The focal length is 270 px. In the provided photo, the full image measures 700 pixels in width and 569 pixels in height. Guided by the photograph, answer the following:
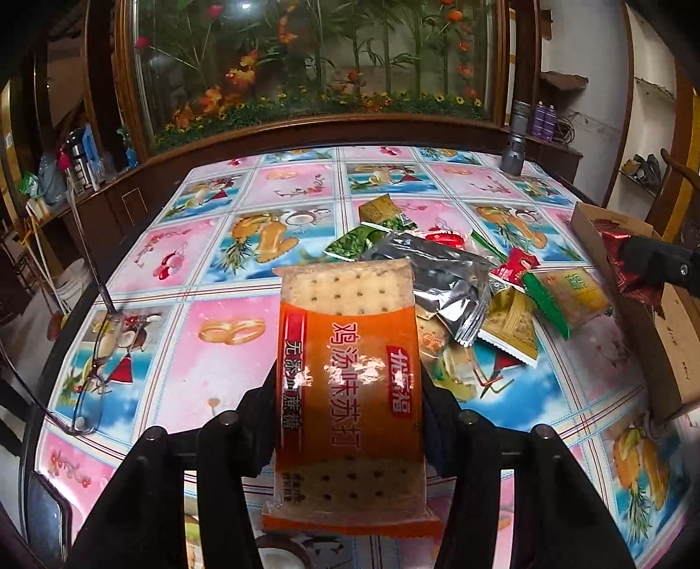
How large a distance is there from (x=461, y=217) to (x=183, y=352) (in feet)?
1.001

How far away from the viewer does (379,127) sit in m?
1.039

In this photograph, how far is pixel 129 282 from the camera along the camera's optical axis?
229 mm

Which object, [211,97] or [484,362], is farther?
[211,97]

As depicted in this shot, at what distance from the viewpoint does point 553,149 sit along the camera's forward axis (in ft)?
3.231

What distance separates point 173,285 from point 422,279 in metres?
0.223

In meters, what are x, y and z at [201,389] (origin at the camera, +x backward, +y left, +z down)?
(-0.148, 0.096, 0.061)

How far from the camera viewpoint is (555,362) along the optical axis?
147mm

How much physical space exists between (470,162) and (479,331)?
1.428 feet

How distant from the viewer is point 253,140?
97.8 cm

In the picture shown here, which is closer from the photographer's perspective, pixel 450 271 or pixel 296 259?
pixel 450 271

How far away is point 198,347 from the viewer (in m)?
0.172

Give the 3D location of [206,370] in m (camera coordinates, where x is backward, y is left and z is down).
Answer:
(-0.158, 0.096, 0.051)

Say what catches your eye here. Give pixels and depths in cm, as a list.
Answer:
- bright picture tablecloth (184, 280): 22.4 cm
- orange cracker pack (350, 372): 9.3 cm

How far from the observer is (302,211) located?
0.299m

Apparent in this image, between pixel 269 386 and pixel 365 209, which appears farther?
pixel 365 209

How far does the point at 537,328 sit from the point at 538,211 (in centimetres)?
24.1

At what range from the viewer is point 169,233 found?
29.6cm
